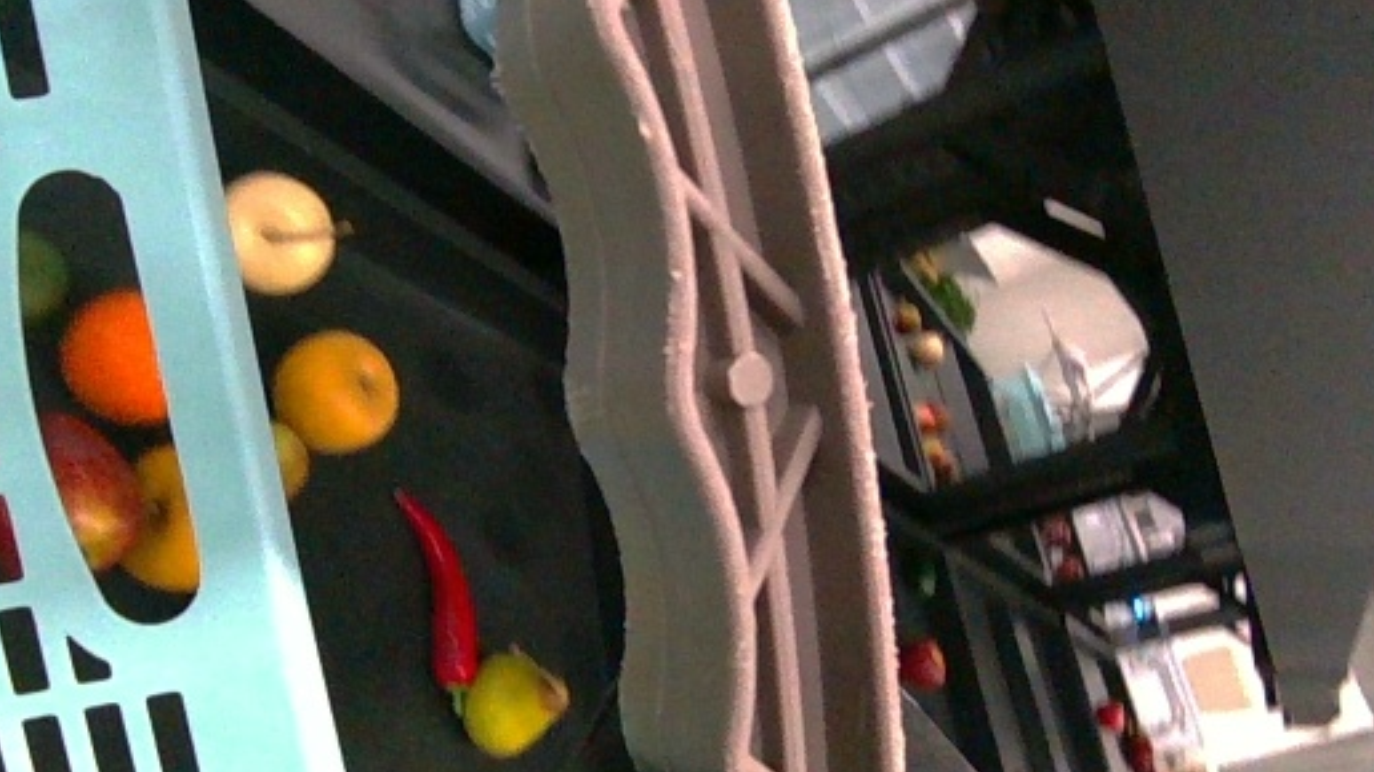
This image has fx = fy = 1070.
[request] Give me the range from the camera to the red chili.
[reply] 0.762 meters
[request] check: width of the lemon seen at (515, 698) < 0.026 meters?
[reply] No
